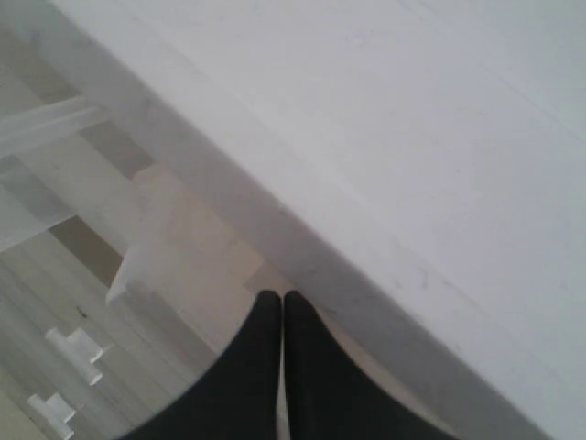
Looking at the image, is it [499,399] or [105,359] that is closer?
[499,399]

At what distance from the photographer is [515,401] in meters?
0.092

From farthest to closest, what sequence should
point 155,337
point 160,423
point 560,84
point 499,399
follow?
point 560,84 → point 155,337 → point 499,399 → point 160,423

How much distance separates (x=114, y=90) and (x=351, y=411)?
8.1 cm

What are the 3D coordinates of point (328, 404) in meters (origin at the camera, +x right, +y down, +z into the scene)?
(0.005, 0.030, 0.068)

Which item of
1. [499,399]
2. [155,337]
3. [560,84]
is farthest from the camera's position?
[560,84]

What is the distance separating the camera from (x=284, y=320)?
0.330ft

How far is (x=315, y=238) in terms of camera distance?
0.094m

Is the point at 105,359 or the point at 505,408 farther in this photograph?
the point at 105,359

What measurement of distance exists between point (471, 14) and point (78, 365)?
279mm

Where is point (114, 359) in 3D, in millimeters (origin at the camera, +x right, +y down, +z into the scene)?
(-70, 63, 181)

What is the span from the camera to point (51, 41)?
10.3 cm

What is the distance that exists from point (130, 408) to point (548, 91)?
0.281 meters

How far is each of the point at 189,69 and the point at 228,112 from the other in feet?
0.049

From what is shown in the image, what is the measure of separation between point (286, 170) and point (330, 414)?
0.172 ft

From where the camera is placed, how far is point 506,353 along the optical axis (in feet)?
0.323

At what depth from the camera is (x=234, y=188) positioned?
3.84 inches

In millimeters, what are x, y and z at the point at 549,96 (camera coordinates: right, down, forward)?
(154, -63, 271)

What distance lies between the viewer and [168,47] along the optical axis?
0.110m

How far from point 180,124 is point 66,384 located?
6.63 inches

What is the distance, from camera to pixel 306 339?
0.293 feet

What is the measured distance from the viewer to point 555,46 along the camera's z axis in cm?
26.5
